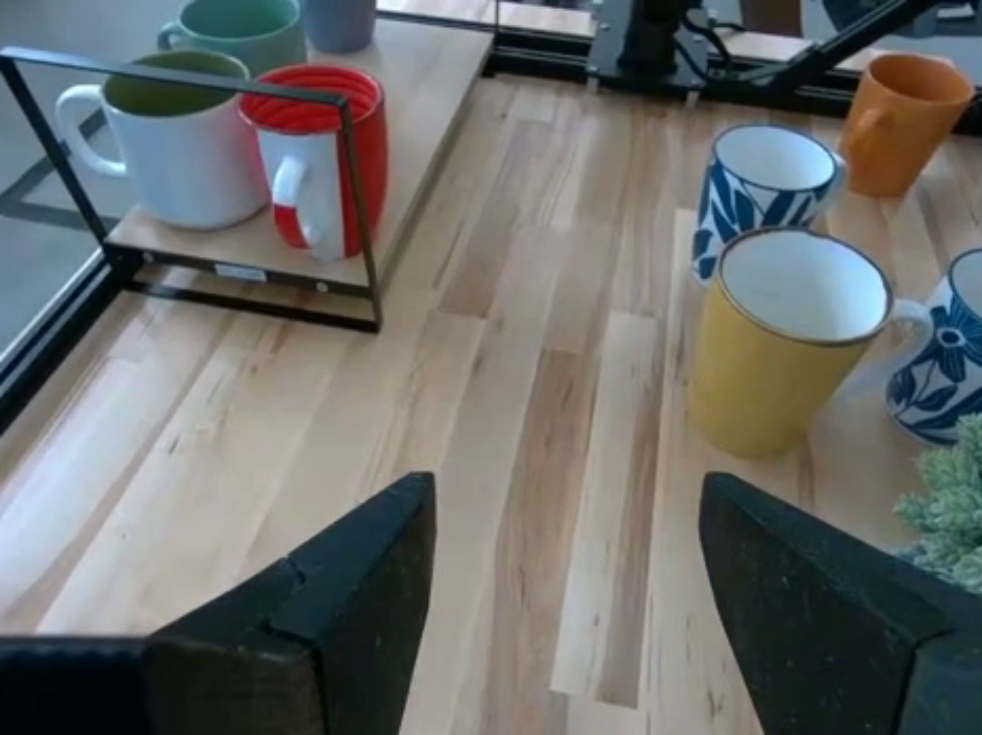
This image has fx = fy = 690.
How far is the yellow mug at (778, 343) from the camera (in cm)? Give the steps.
True span ≈ 14.0 cm
Endpoints: (696, 426), (865, 257)
Span in pixels = √((865 − 696)² + (426 − 257)²) = 239 px
Depth = focal length × true span / span in pixels = 690 × 14.0 / 239 = 40.4 cm
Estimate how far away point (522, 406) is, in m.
0.457
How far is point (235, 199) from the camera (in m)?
0.473
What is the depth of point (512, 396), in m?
0.462
